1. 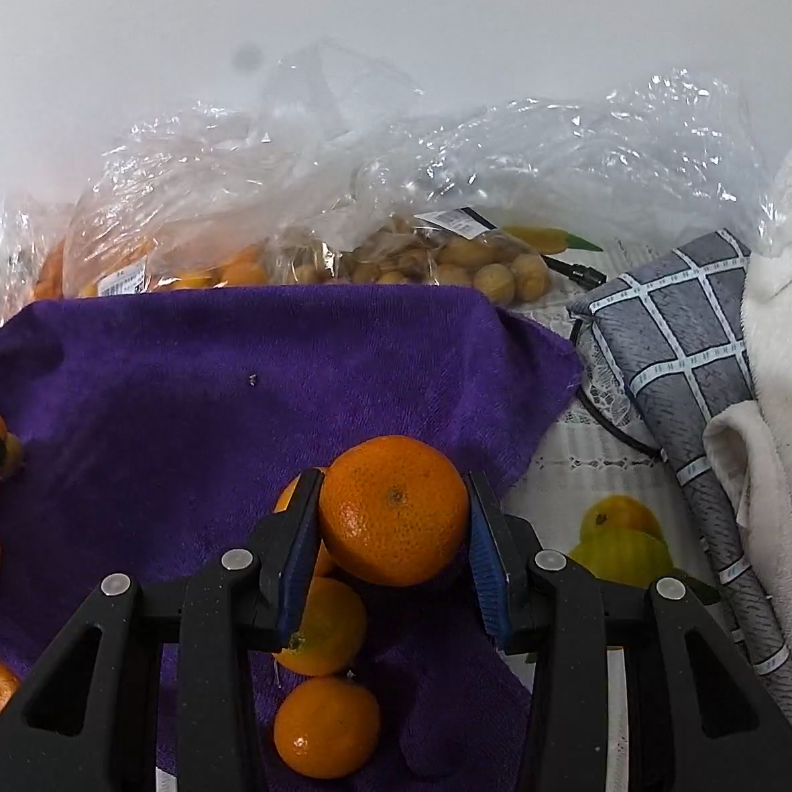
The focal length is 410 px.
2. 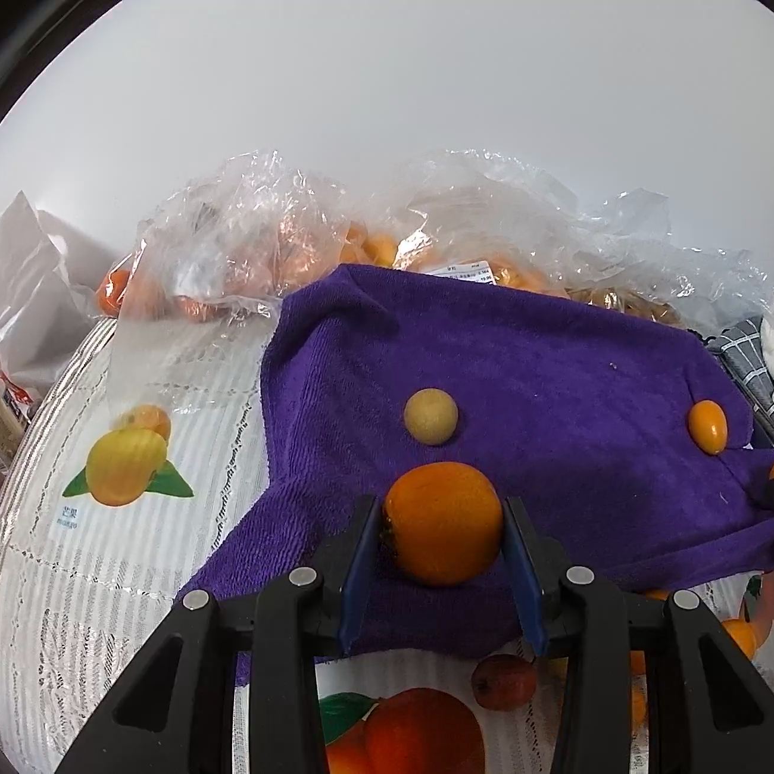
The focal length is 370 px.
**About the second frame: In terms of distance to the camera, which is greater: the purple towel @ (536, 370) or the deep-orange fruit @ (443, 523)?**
purple towel

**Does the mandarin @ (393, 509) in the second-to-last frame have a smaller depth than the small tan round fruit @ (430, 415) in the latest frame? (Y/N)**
Y.

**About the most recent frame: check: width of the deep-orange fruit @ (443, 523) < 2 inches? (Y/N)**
Y.

